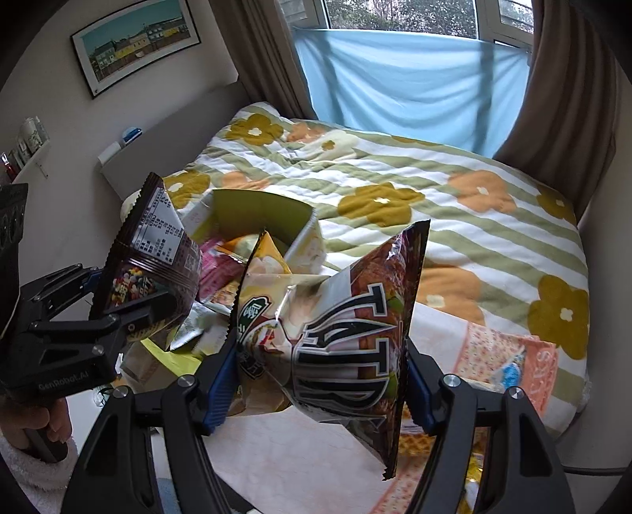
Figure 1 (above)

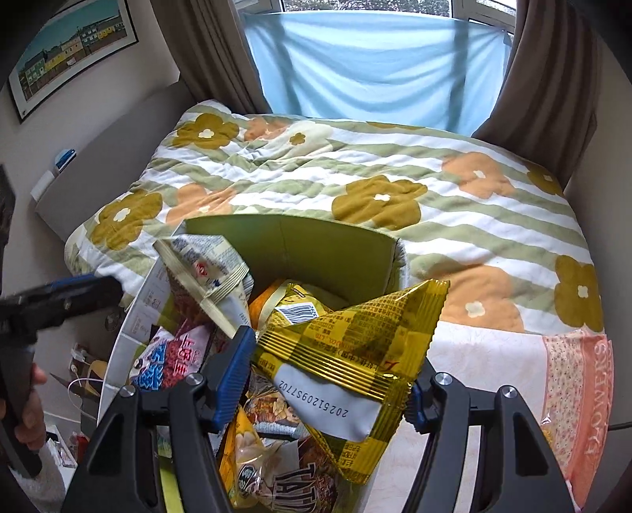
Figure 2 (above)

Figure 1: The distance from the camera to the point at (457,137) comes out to 95.5 centimetres.
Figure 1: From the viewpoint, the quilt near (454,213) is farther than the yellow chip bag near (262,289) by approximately 52.4 centimetres.
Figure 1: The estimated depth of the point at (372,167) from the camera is 84.5 centimetres.
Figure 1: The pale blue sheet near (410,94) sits 92.0 centimetres from the camera.
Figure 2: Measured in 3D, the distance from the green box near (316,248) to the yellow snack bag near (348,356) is 14.4 centimetres.
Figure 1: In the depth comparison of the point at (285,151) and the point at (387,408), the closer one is the point at (387,408).
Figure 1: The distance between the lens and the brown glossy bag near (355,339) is 8.0 centimetres.
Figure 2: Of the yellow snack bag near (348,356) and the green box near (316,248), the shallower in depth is the yellow snack bag.
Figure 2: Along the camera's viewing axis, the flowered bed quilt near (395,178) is 64.7 centimetres out.
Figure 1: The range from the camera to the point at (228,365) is 8.8 centimetres.
